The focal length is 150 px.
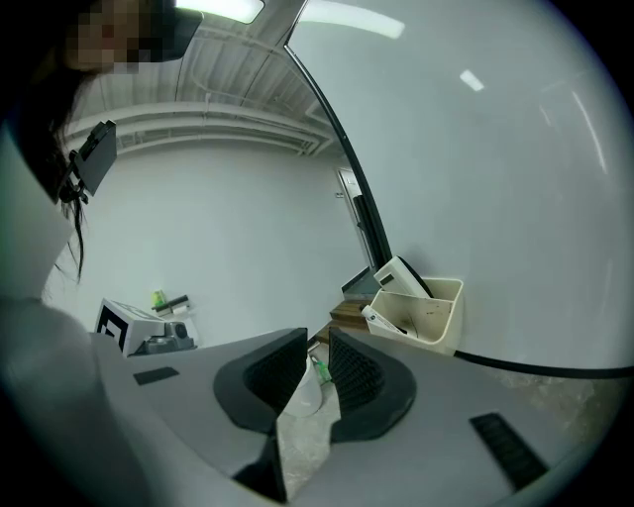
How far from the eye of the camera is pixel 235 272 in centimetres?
120.4

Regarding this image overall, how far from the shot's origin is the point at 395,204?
0.192 m

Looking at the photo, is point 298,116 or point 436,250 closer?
point 436,250

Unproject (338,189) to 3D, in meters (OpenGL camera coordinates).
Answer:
(0.353, 1.080, -2.411)

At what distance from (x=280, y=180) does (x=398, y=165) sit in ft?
5.879

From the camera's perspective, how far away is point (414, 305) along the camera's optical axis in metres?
0.173

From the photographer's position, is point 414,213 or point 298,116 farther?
point 298,116

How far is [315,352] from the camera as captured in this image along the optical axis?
1416mm

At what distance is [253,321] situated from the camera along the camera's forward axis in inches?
48.07

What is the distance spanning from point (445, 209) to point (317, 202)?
6.584 feet

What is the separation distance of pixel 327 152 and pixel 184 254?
8.742ft

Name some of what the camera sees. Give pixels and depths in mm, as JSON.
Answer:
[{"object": "marker", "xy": [384, 323], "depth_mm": 179}, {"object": "cream holder", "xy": [421, 312], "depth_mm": 166}, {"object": "eraser", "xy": [406, 277], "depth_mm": 175}]

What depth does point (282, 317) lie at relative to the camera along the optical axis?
1412 mm

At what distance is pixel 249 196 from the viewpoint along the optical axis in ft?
4.590

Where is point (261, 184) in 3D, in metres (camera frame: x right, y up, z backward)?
(-0.618, 0.755, -1.505)

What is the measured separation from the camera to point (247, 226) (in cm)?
134.2

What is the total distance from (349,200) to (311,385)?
2558 mm

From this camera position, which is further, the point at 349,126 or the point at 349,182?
the point at 349,182
